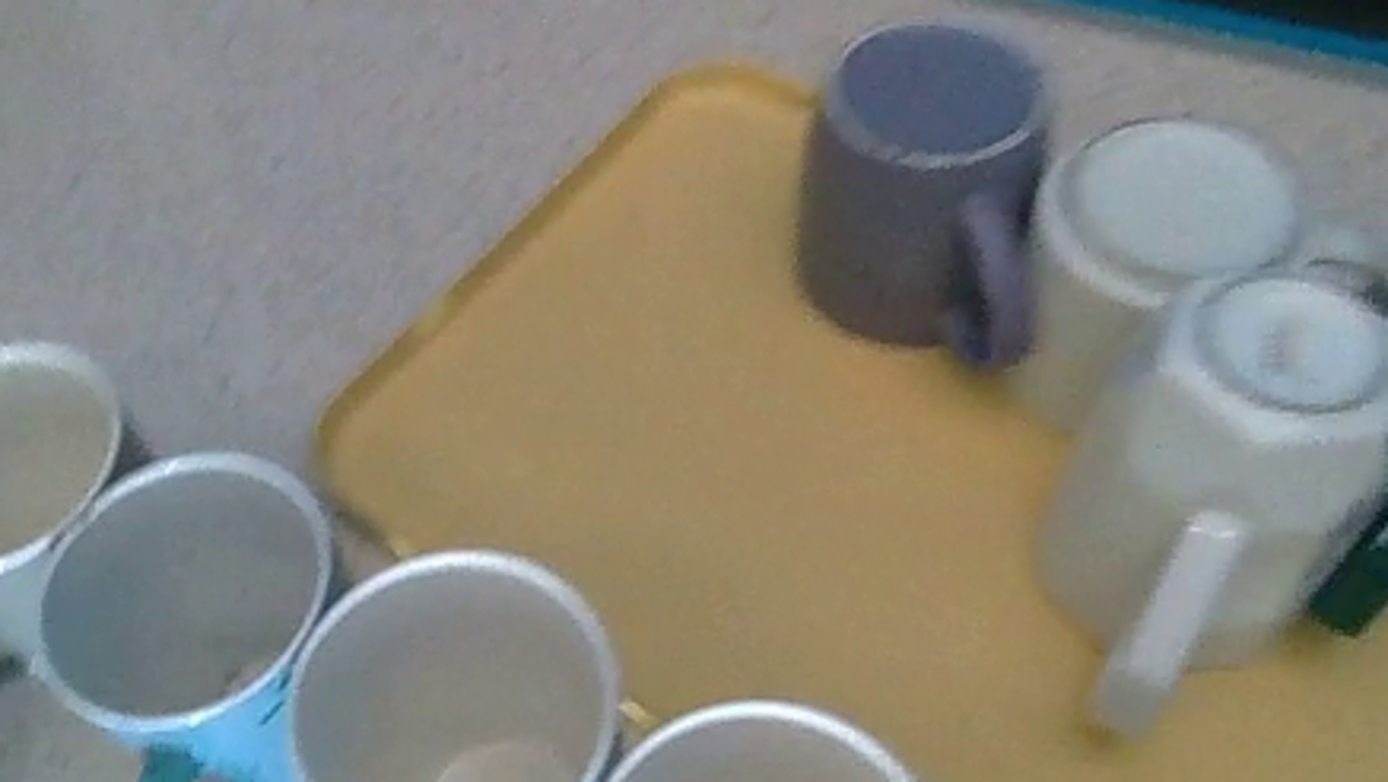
If someone slid the purple mug over to the tray @ x=789, y=510, would it travel up or down in the frame? Down
Which way should someone move the purple mug so it appears centred left-to-right in the photo, with the camera unchanged? Left
Is the purple mug broader than 0.2 m? Yes or no? No
